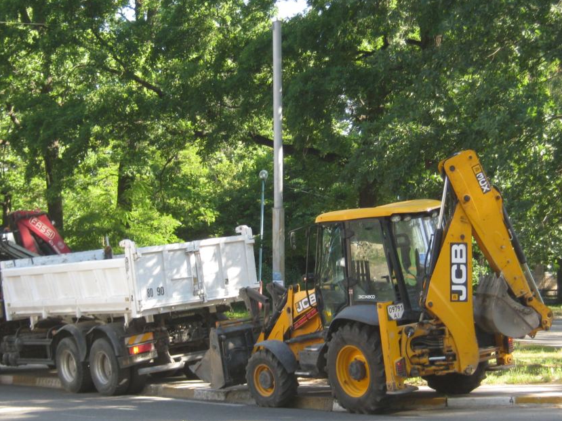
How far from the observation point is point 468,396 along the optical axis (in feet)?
43.3

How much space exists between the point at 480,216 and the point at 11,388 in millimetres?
11102

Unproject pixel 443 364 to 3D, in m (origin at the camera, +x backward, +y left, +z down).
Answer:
(-11.96, -2.09, 1.99)

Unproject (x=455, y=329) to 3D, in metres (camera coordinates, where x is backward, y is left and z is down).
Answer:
(-11.85, -2.22, 1.52)

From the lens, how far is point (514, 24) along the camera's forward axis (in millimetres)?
15412

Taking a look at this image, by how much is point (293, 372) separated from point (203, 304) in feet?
10.3

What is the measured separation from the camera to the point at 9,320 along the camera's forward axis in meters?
18.6

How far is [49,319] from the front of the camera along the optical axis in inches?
696

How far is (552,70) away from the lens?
54.1ft

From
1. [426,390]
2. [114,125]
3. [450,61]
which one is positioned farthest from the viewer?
[114,125]

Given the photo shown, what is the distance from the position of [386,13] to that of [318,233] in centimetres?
596

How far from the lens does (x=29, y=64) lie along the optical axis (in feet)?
88.7

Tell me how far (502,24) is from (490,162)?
2352mm

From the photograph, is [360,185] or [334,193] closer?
[360,185]

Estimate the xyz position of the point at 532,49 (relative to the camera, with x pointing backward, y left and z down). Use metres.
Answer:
(-15.43, -4.15, -2.66)

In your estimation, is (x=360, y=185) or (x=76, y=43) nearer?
(x=360, y=185)

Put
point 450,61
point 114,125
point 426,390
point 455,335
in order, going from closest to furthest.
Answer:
point 455,335, point 426,390, point 450,61, point 114,125

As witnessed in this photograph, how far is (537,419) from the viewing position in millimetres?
11253

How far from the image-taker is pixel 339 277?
13222mm

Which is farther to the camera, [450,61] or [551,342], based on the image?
[551,342]

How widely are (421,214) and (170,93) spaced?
11.6m

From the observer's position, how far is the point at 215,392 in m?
15.0

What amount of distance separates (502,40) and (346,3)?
10.5ft
